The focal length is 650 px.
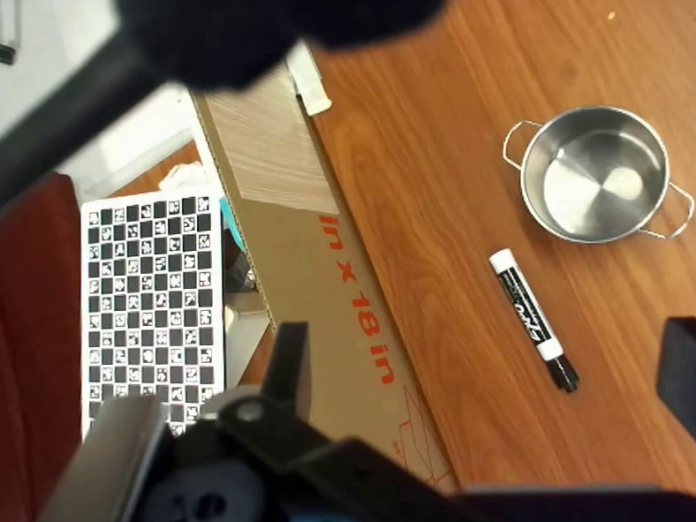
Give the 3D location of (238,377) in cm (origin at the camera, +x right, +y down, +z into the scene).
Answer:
(-11.4, 12.2, 68.0)

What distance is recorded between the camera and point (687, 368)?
140 millimetres

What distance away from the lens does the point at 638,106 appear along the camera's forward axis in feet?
1.63

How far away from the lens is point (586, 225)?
0.50m

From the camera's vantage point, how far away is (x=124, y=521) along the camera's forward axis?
0.09 m

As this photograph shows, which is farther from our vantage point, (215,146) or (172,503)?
(215,146)

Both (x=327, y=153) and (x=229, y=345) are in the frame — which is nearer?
(x=327, y=153)

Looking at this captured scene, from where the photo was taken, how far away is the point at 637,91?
0.50m

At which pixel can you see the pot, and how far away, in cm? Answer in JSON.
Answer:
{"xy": [594, 176], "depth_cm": 50.4}

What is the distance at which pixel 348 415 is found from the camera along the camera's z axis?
465 millimetres

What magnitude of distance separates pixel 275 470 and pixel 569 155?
462 millimetres

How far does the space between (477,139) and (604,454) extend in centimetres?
27.8

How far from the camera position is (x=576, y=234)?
19.71 inches

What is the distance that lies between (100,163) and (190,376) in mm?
1515

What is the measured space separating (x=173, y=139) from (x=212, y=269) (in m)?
1.28

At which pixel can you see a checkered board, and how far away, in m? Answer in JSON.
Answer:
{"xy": [154, 300], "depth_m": 0.728}

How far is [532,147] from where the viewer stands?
1.560 feet

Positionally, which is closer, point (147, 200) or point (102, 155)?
point (147, 200)

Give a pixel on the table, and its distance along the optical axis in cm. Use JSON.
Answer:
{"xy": [654, 297], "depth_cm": 48.1}

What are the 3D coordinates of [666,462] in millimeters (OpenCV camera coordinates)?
(238, 151, 475)
